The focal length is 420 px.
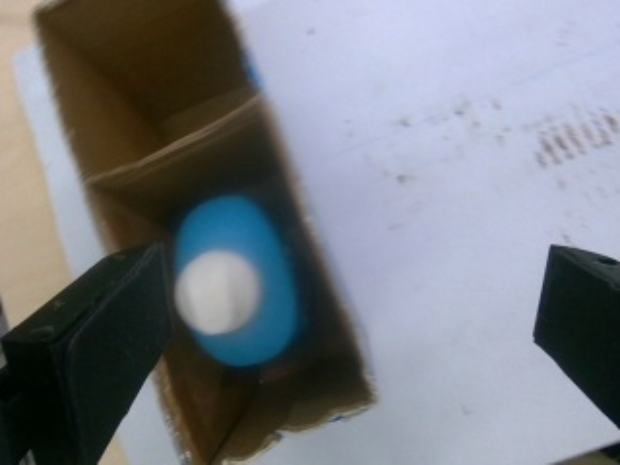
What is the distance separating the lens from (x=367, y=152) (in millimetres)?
364

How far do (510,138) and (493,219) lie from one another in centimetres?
7.1

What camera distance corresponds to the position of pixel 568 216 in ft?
1.13

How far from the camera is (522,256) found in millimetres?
344

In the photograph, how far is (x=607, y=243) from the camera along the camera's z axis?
0.34m

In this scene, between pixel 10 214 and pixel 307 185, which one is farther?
pixel 10 214

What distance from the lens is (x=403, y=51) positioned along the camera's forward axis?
1.212 feet

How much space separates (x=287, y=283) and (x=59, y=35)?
0.20 meters

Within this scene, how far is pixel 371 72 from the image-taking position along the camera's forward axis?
0.37 meters

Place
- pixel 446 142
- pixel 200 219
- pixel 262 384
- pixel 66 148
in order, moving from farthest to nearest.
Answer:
pixel 66 148
pixel 446 142
pixel 262 384
pixel 200 219

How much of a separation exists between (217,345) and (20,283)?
1.064ft

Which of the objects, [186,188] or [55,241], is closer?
[186,188]

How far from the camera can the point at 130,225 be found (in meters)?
0.23

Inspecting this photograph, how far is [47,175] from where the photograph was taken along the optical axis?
15.60 inches

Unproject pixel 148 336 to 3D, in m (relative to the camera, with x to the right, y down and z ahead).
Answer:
(-0.034, 0.022, 0.088)

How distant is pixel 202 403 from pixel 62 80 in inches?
7.47

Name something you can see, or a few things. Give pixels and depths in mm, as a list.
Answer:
- bottle (233, 281): 162 mm
- cardboard divider (181, 146): 209 mm
- box (136, 221): 240 mm

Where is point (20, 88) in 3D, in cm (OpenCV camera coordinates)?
(-28.5, -14.2, 41.1)
